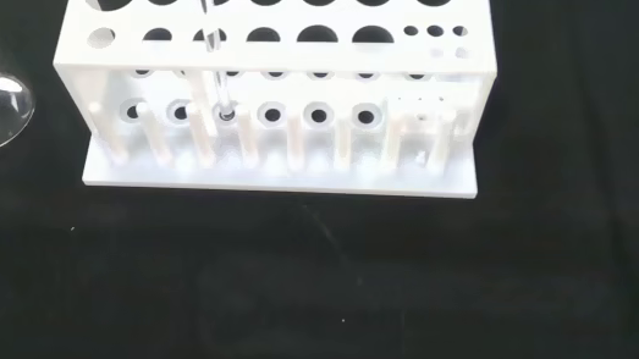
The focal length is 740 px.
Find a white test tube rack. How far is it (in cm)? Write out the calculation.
Location: (361, 65)
Endpoints: (62, 79), (494, 79)
Apparent size = 494 - 62 = 432 px
Physical size ≈ 22.5 cm
Depth = focal length · physical size / apparent size = 740 · 22.5 / 432 = 38.5 cm
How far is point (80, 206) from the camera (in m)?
0.44
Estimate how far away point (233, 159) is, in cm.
44.0
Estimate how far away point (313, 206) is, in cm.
42.9
